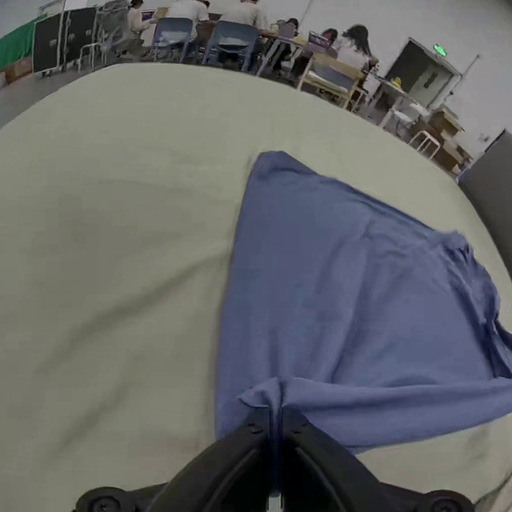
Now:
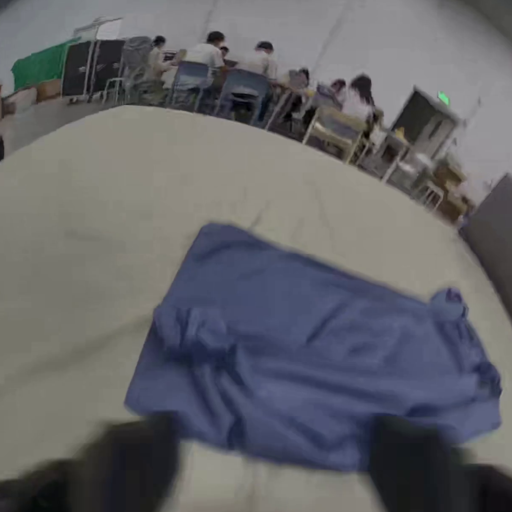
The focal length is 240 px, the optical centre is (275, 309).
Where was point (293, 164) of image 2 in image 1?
[306, 111]
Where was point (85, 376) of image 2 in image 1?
[162, 318]
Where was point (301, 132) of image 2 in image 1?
[292, 80]
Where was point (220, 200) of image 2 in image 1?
[252, 144]
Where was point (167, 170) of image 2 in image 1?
[188, 116]
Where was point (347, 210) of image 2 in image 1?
[364, 157]
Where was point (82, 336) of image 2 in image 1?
[148, 279]
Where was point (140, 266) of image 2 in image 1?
[194, 205]
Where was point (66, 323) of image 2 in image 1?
[124, 268]
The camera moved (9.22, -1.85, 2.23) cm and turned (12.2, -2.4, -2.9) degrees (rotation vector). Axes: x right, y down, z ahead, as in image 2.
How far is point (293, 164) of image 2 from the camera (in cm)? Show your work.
Same point in image 1: (306, 111)
Lens distortion: too large to triangulate
Depth by eye ≈ 66.1 cm
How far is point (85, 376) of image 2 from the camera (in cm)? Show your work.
Same point in image 1: (162, 318)
Lens distortion: too large to triangulate
Depth by eye ≈ 18.7 cm
